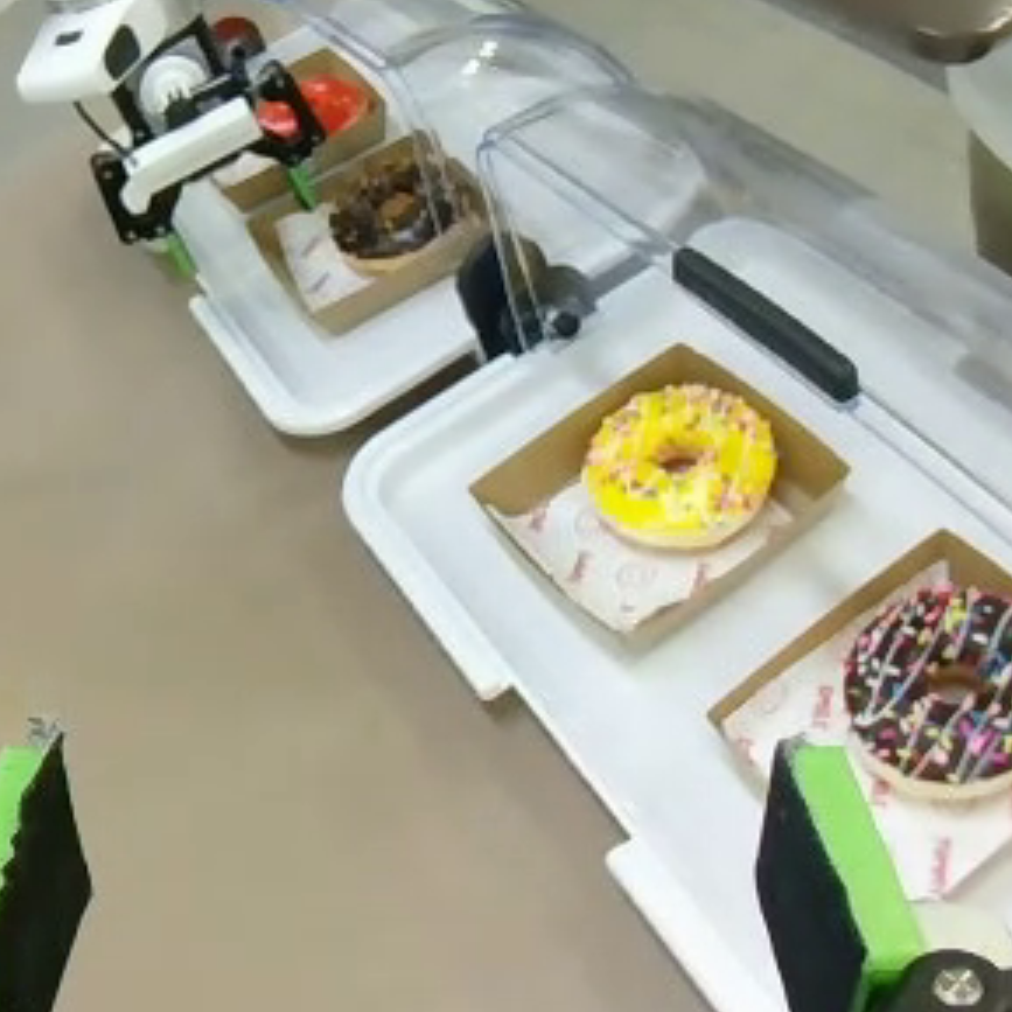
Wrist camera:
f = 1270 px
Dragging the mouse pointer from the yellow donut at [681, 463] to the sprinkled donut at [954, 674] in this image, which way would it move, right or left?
Right
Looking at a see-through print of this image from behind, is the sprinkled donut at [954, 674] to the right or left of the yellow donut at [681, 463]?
Left
